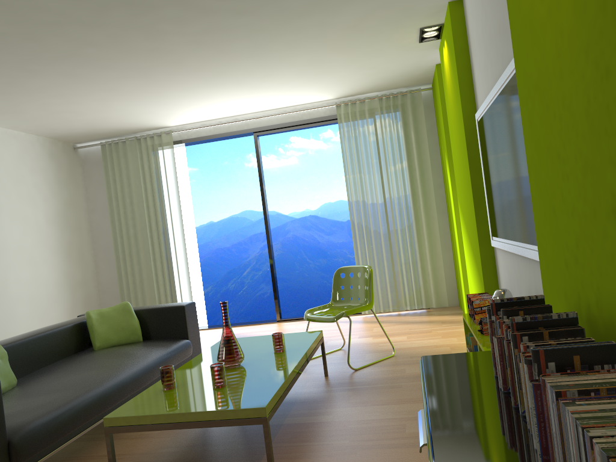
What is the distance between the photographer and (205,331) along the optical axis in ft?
22.2

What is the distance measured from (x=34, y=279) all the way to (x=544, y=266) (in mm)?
5625

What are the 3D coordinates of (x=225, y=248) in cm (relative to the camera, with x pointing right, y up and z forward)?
(-197, -41, 1279)

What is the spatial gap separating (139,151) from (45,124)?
126 centimetres

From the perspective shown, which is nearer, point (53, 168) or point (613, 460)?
point (613, 460)

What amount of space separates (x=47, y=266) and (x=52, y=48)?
3202 millimetres

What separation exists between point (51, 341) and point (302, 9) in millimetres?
3004

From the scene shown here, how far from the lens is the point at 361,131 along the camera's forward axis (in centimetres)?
635

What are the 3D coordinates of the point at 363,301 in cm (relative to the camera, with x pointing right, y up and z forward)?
(46, -59, 450)

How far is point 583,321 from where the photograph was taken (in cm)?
164

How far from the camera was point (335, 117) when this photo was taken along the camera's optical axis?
654 centimetres

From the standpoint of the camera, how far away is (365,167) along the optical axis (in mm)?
6360

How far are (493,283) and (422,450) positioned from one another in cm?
168

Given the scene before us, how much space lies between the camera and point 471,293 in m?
4.82

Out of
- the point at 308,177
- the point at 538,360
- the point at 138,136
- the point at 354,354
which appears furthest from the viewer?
the point at 308,177

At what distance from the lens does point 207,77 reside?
4.96m

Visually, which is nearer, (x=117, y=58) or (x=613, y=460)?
(x=613, y=460)

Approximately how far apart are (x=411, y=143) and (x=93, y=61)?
361cm

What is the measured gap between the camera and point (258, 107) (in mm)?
6333

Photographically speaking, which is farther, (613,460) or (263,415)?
(263,415)

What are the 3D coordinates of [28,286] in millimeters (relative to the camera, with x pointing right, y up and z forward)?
(-3087, -608, 5893)

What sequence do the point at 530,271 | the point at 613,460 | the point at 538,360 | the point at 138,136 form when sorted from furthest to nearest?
the point at 138,136 → the point at 530,271 → the point at 538,360 → the point at 613,460

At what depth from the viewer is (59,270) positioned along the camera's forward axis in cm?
644
